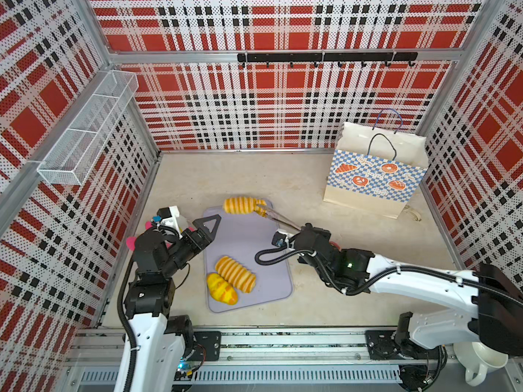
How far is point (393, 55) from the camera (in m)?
0.890
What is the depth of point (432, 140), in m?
1.133
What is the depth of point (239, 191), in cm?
110.8
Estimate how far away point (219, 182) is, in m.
1.146
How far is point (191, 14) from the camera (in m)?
0.822
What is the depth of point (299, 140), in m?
1.263
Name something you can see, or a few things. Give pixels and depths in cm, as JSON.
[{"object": "white ceramic mug", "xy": [478, 377], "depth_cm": 64.4}, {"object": "blue checkered paper bag", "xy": [376, 168], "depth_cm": 86.5}, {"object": "white wire mesh basket", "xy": [70, 161], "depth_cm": 69.2}]
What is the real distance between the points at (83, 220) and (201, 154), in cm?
55.6
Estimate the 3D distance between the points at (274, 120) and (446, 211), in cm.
77.2
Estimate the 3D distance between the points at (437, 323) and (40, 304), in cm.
91.2
